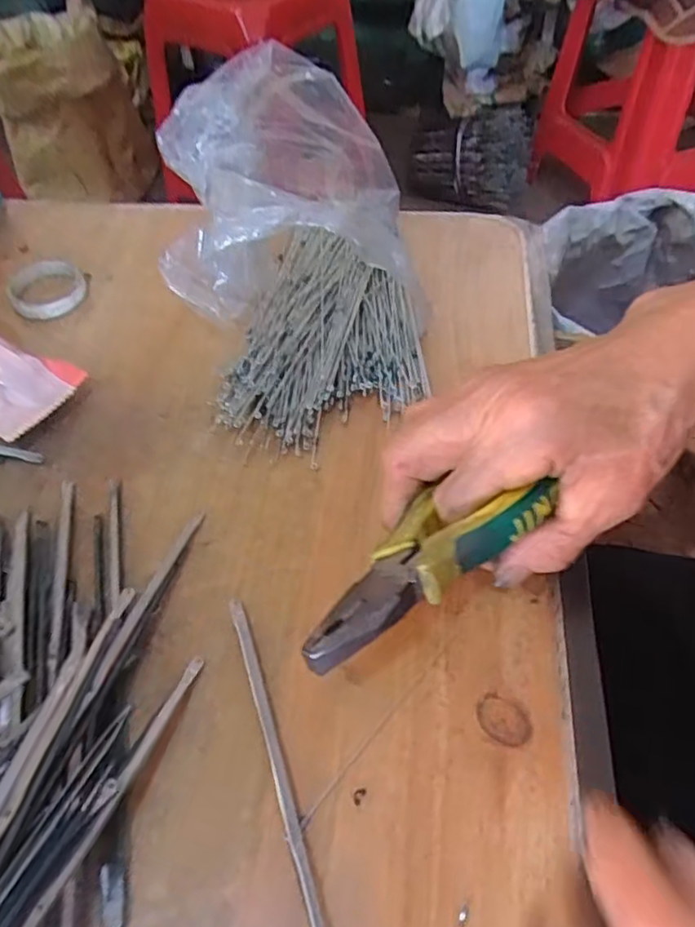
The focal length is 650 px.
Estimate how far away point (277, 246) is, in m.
0.304
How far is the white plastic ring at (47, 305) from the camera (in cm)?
40.4
